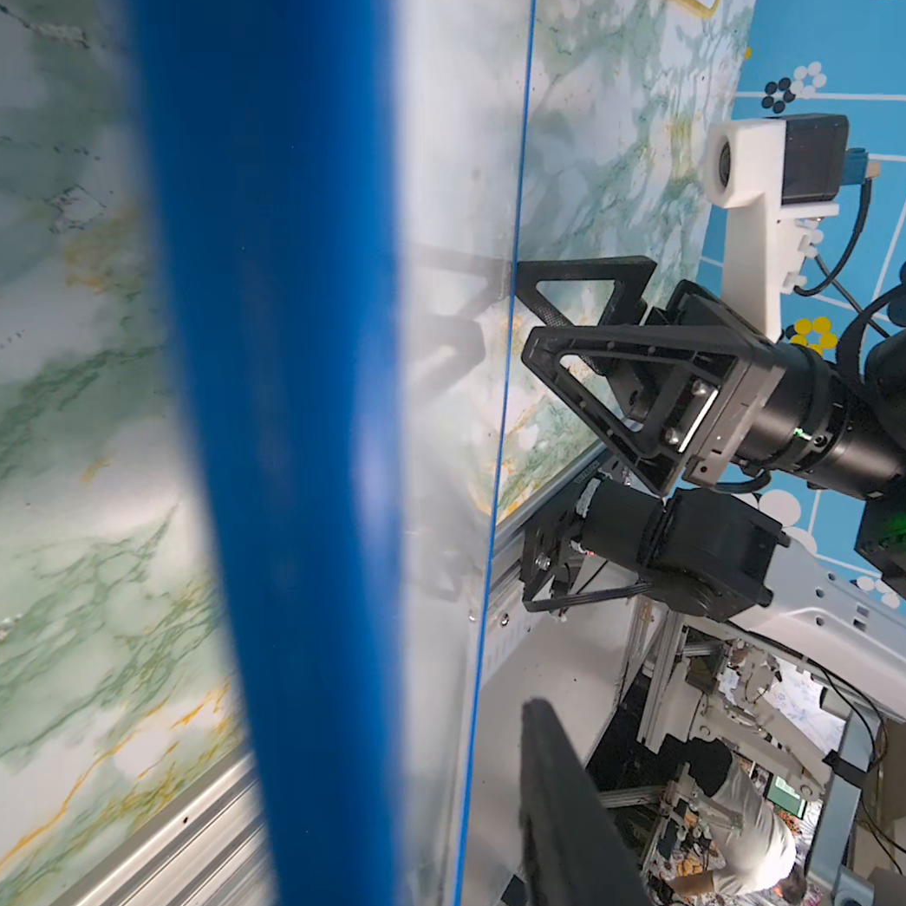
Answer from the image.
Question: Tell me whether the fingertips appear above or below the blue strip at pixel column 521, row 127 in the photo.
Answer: In the photo, the fingertips are below the blue strip at pixel column 521, row 127.

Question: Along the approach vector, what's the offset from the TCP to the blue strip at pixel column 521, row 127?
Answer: 25.8 cm in the pointing direction.

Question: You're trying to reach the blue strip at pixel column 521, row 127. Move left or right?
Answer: I'd say right.

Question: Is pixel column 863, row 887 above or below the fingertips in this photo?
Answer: Pixel column 863, row 887 appears below the fingertips in the photo.

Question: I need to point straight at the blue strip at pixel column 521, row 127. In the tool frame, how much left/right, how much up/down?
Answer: It's 3.4 cm right and 7.0 cm up in the gripper's frame.

